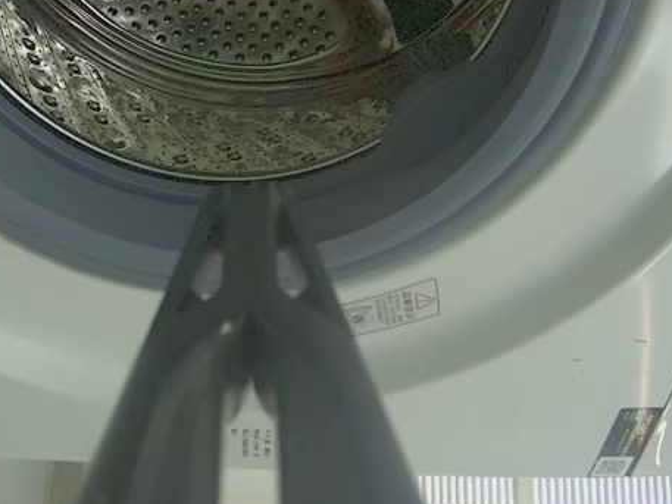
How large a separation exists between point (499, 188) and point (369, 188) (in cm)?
6.8

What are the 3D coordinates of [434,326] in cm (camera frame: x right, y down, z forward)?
(5.2, 4.0, 41.0)

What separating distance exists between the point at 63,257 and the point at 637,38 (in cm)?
29.0

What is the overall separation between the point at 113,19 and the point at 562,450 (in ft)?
1.758

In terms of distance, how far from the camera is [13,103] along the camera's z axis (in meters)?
0.388

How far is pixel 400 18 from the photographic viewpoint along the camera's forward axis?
2.293 feet

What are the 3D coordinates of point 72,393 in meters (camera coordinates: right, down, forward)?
(-0.150, 0.080, 0.411)

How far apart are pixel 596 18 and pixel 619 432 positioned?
0.255m

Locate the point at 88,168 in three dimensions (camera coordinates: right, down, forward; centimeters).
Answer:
(-14.0, -4.7, 39.7)

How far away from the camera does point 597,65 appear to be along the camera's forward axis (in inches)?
12.24

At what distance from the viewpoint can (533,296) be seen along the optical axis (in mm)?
391

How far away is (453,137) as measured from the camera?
0.359 metres

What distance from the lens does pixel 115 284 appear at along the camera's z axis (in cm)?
38.8

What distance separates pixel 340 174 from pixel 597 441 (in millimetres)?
218

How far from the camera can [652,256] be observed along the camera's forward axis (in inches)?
14.14

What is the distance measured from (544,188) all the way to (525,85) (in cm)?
5.7

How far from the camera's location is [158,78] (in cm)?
71.0

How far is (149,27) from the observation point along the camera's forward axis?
68.5cm
